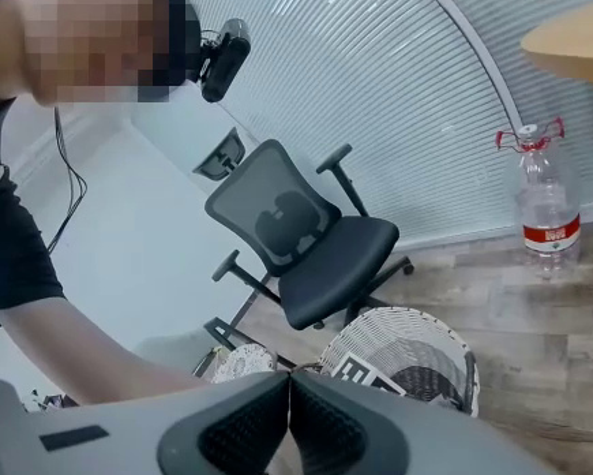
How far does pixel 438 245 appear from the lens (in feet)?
3.36

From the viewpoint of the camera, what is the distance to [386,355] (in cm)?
53.6

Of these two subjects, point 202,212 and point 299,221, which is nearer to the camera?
point 299,221

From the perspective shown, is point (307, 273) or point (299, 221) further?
point (299, 221)

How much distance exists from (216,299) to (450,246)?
2211 mm

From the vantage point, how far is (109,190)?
1.80 m

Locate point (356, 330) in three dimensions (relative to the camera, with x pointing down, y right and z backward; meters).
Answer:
(0.255, 0.168, -0.519)

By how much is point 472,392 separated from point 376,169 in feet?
3.23

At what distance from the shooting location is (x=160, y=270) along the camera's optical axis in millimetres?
1924

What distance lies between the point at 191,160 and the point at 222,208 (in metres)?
1.11

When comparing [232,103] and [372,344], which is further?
[232,103]

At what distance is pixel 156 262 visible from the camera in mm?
1921

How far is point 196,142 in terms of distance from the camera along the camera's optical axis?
157.0 cm

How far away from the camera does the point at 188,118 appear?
1.39 metres

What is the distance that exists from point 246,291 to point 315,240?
1.59 meters

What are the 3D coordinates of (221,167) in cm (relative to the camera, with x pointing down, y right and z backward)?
(-42.6, -44.1, -118.9)

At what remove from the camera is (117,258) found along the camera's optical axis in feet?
5.68

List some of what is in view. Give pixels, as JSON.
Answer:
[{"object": "thin dark cable", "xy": [62, 157]}]
